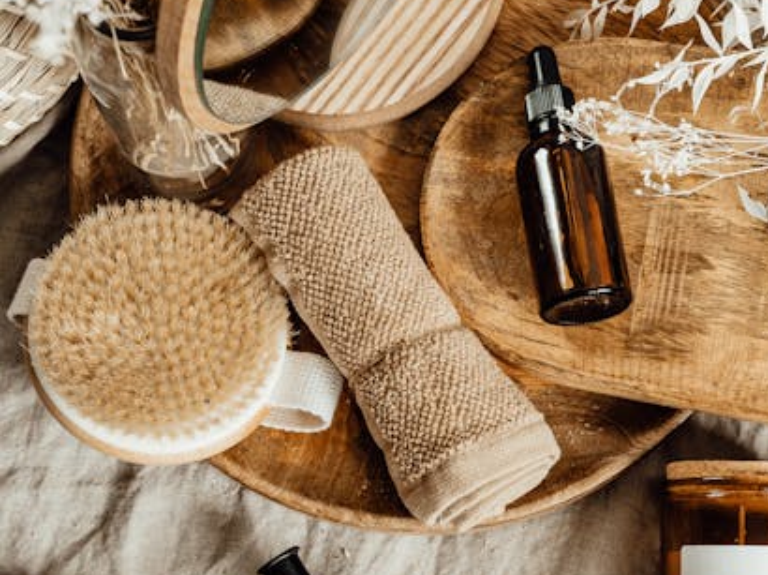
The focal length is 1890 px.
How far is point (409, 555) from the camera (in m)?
0.995
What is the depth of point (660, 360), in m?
0.915
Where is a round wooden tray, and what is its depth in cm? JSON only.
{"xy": [401, 165], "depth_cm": 96.4}
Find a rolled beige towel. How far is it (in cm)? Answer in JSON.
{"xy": [398, 341], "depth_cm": 89.5}
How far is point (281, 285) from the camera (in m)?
0.916
